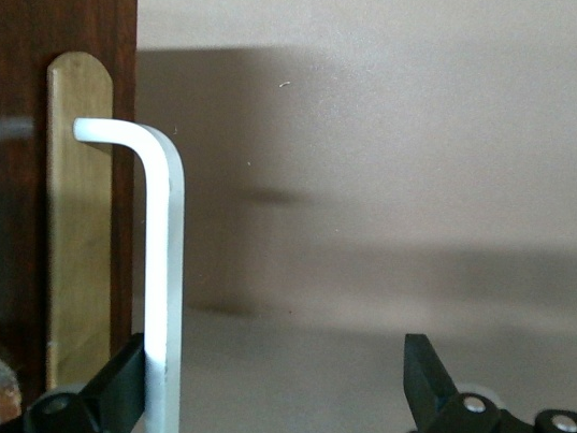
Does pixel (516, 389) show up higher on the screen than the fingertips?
no

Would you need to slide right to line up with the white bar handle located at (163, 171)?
no

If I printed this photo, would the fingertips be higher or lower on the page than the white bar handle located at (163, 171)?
lower

